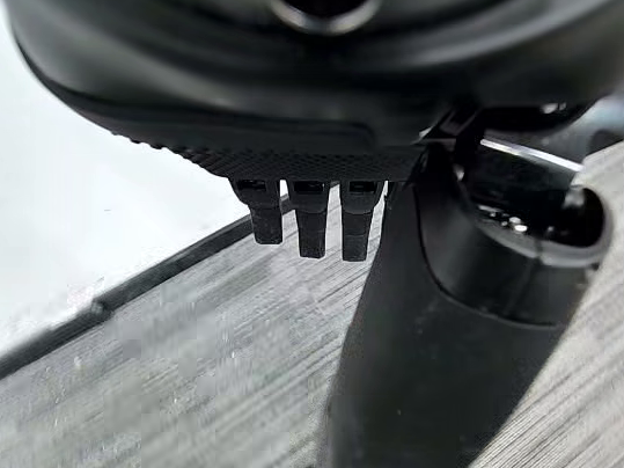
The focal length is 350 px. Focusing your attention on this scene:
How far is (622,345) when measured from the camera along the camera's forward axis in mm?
548

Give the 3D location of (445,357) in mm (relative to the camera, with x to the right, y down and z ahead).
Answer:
(25, 23, 64)

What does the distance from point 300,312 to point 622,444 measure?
550 mm

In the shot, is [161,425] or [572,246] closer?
[572,246]

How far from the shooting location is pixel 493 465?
50.7 centimetres

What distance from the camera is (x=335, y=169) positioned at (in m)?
0.080

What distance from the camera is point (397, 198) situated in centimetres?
6.9

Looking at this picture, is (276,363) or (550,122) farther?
(276,363)

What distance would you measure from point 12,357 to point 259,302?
358 millimetres

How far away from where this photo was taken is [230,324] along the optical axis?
569 mm

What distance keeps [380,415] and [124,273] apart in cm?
57.0

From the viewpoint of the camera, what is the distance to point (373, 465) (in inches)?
3.23

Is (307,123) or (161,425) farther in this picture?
(161,425)

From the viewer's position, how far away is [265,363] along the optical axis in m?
0.553

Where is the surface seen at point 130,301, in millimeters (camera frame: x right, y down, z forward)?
(-283, 107, 579)

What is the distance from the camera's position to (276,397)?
539 mm

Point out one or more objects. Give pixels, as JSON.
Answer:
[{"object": "pale wall", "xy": [59, 240]}, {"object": "dark baseboard strip", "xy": [107, 297]}]

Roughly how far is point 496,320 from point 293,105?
0.049 metres
